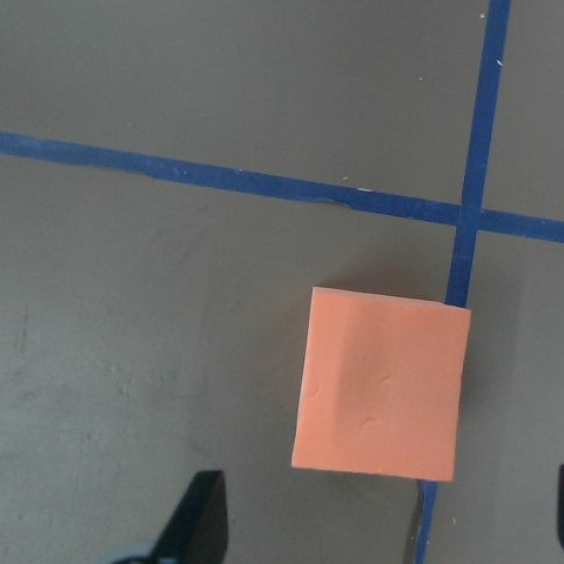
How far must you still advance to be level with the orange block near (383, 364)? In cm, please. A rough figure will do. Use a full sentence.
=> The fingertips would come level with the orange block near (383, 364) after a forward move of 4 cm.
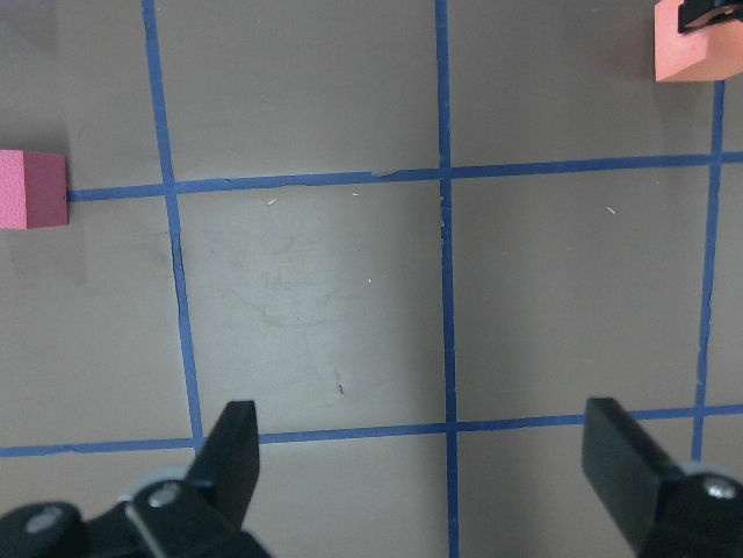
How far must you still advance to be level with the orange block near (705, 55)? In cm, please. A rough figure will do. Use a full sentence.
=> The fingertips would come level with the orange block near (705, 55) after a forward move of 28 cm.
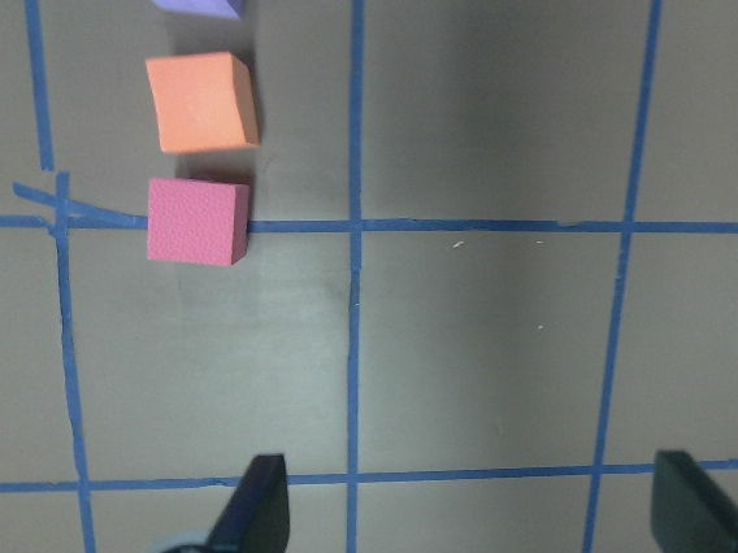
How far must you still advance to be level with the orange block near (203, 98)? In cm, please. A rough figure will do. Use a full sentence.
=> The fingertips would come level with the orange block near (203, 98) after a forward move of 29 cm.
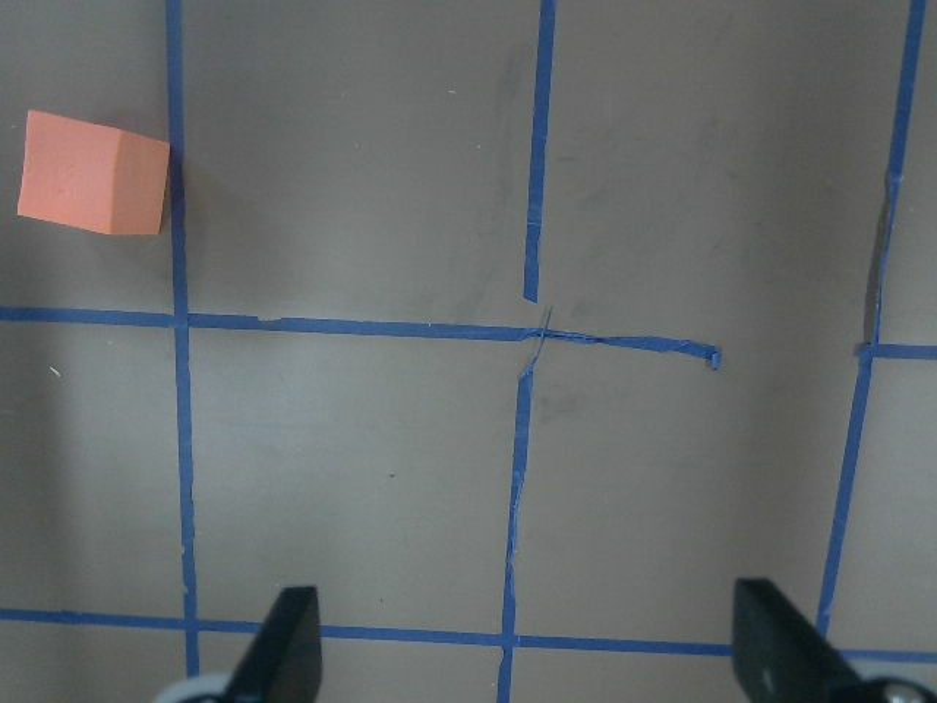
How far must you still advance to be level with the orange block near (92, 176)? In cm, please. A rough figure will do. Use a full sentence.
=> The fingertips would come level with the orange block near (92, 176) after a forward move of 25 cm.
